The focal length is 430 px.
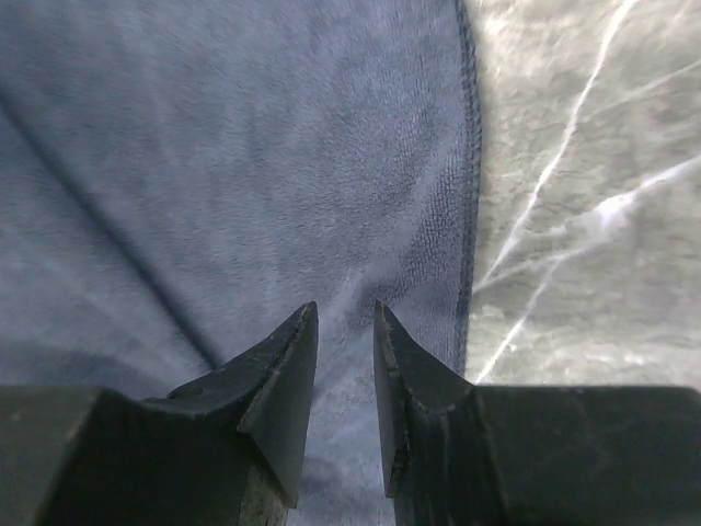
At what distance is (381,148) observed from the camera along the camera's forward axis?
15.9 cm

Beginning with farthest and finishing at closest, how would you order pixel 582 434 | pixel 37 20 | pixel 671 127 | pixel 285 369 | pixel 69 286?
pixel 69 286
pixel 37 20
pixel 671 127
pixel 285 369
pixel 582 434

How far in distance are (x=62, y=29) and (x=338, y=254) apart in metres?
0.14

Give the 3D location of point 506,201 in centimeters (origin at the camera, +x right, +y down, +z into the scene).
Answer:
(5.4, -2.2, 15.9)

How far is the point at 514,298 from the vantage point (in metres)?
0.17

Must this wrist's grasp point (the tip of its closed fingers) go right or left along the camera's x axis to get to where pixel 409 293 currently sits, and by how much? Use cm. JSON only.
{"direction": "right", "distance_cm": 2.6}

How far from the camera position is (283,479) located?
0.291 ft

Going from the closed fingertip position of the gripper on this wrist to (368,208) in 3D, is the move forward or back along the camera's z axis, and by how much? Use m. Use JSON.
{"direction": "forward", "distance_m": 0.019}

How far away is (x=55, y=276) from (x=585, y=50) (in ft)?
0.79

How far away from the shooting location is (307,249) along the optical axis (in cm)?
17.8

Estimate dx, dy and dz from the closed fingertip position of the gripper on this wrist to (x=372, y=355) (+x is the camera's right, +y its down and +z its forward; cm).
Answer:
(1.1, 2.3, 4.0)

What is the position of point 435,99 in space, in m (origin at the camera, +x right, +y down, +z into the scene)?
(0.027, -0.057, 0.151)

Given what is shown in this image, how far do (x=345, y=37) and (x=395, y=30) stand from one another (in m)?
0.02

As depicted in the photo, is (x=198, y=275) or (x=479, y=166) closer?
(x=479, y=166)

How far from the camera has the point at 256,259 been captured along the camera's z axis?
18.5 centimetres

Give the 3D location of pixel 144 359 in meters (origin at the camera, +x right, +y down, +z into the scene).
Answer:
(-0.107, 0.049, 0.212)

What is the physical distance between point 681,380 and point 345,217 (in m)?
0.15

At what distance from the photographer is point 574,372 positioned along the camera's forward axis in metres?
0.18

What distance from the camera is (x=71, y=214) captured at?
191mm

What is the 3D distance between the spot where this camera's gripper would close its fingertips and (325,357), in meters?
0.05

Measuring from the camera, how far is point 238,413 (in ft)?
0.20

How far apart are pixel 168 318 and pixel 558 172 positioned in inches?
7.00

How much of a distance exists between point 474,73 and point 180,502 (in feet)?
0.48

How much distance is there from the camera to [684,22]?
0.429 feet

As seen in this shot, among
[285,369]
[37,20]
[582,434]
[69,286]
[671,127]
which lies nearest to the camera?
[582,434]

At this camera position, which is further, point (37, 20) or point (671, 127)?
point (37, 20)

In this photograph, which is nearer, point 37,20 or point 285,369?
point 285,369
